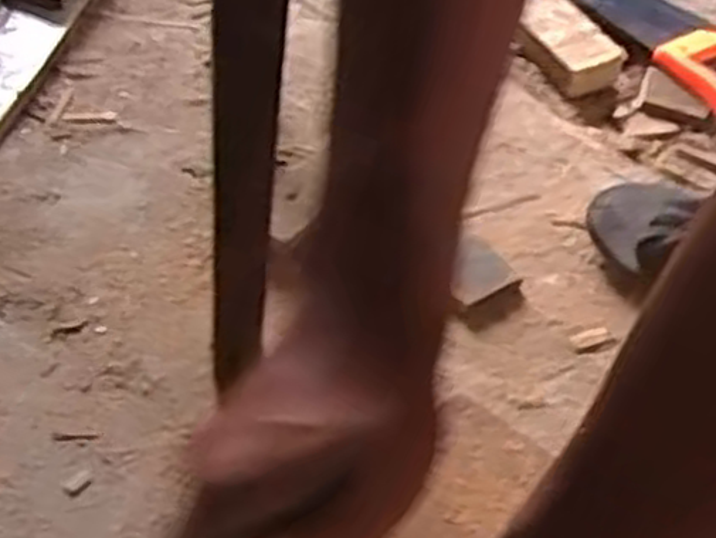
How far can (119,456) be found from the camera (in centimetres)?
69.1

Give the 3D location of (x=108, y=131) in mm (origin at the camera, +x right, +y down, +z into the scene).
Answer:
(-233, -129, 898)

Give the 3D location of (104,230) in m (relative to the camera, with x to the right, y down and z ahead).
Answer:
(-0.220, -0.034, 0.829)

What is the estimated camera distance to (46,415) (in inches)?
27.70

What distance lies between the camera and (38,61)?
934 mm

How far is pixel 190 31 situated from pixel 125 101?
0.119 metres

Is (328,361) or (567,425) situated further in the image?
(567,425)

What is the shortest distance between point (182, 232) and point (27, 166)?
167mm

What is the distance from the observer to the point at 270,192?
581 mm

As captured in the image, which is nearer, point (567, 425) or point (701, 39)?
point (567, 425)

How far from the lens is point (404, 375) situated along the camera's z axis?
314mm

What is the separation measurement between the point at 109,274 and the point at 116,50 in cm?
29.3

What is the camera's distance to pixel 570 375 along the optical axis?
30.85 inches

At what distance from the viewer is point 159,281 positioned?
800 mm

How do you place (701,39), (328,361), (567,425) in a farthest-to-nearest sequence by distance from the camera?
(701,39)
(567,425)
(328,361)

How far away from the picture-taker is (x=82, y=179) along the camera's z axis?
863mm

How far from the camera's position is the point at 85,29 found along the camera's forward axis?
99.4 centimetres

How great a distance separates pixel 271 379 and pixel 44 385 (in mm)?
469

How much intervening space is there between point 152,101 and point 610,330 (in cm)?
46.2

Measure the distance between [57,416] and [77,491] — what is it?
6.6cm

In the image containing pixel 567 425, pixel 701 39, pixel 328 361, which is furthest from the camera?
pixel 701 39

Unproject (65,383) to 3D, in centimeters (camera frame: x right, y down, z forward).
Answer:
(-22.4, 8.8, 72.6)
